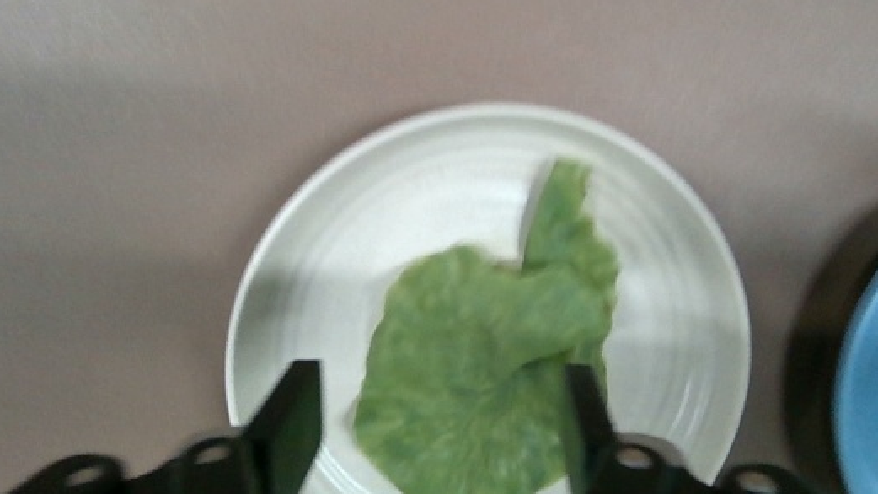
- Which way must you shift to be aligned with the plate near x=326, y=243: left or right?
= left
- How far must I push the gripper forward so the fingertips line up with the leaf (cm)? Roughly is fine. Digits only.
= 9
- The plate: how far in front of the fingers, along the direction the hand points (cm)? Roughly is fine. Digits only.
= 8
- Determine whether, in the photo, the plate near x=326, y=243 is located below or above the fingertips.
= above
